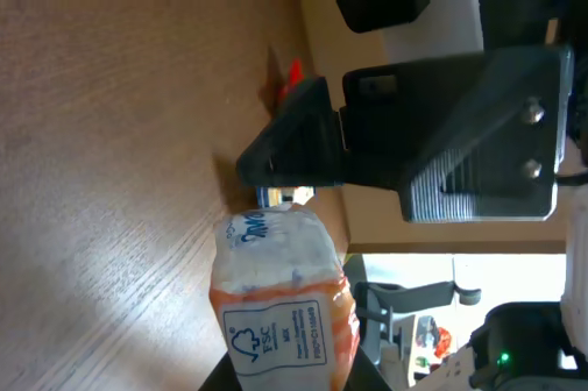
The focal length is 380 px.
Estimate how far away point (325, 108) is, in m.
0.213
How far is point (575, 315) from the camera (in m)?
0.296
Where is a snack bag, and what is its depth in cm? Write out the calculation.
Position in the image: (280, 296)
Opposite edges: (223, 336), (349, 295)
Size in the image = √((349 - 223)² + (336 - 295)²) = 133 px
True size ≈ 2.4 cm
Distance = focal length · true size / size in the image = 380 · 2.4 / 133 = 6.9 cm
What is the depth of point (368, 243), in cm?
100.4
